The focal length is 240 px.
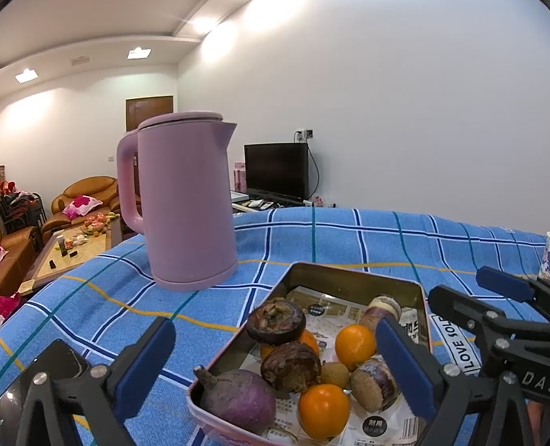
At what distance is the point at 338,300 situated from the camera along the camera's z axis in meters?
0.266

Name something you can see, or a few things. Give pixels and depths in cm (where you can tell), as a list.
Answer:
- purple bulb (239, 400): 10.8 cm
- small brown fruit (335, 374): 14.7 cm
- black phone (12, 405)
- tall pink kettle (186, 200): 27.7 cm
- pink tin tray (355, 274): 25.0 cm

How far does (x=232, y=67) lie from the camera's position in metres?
2.374

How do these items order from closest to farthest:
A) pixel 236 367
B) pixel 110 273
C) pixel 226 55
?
pixel 236 367 → pixel 110 273 → pixel 226 55

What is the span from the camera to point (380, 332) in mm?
95

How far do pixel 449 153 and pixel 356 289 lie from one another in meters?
1.317

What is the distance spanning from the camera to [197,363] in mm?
179

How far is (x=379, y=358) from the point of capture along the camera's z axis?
143mm

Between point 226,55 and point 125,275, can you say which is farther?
point 226,55

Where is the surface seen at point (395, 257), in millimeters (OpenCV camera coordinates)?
(189, 50, 346)

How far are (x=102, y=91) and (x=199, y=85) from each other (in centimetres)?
176.4

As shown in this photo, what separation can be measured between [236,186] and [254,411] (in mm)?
2542

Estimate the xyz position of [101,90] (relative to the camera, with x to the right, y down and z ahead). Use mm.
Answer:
(-2838, -2308, 2811)

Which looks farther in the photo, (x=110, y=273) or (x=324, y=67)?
(x=324, y=67)

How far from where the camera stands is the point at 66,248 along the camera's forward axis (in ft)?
4.011

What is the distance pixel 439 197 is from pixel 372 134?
591 mm

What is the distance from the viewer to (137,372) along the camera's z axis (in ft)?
0.205

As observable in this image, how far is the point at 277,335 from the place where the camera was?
0.152 meters
